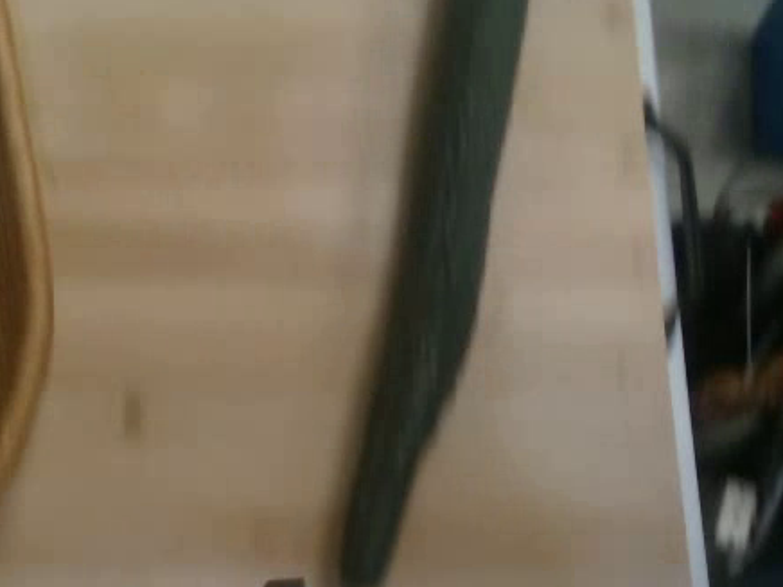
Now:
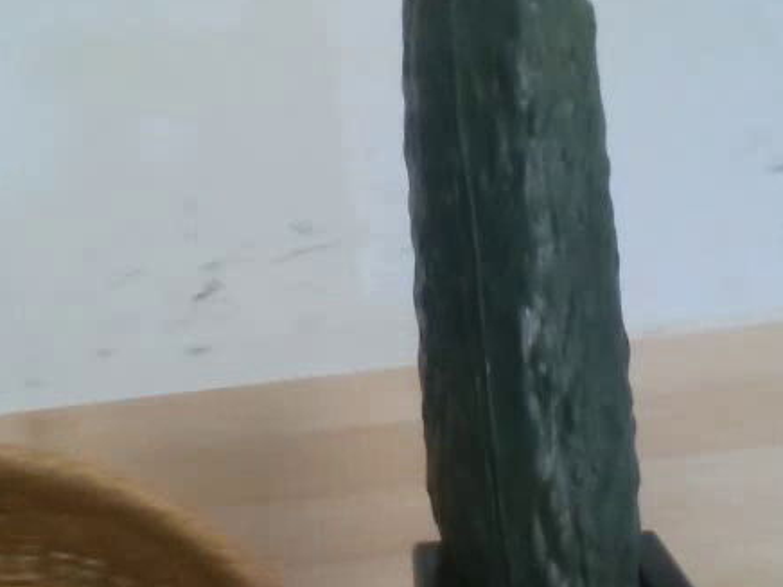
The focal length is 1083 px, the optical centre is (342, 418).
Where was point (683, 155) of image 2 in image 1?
out of view
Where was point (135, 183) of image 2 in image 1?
out of view
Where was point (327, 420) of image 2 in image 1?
out of view
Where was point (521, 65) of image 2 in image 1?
out of view
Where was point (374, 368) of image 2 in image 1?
out of view
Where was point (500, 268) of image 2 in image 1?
out of view
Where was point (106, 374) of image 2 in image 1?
out of view
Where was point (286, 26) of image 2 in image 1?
out of view
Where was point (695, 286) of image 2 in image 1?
out of view
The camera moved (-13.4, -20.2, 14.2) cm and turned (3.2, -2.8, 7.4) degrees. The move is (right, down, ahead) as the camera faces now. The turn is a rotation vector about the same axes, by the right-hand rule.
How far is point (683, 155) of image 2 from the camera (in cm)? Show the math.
In image 1: out of view, so can't triangulate
Depth by eye ≈ 44.0 cm
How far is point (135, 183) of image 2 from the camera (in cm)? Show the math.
In image 1: out of view, so can't triangulate
Depth by eye ≈ 43.7 cm
